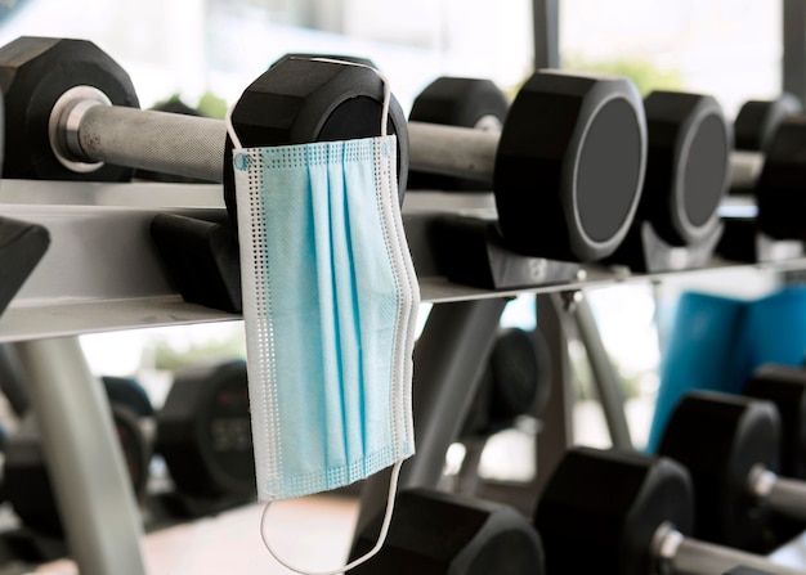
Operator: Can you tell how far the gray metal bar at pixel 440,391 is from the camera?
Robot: 112.2 cm
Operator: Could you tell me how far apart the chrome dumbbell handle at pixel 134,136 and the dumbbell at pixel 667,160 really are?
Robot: 39.9 cm
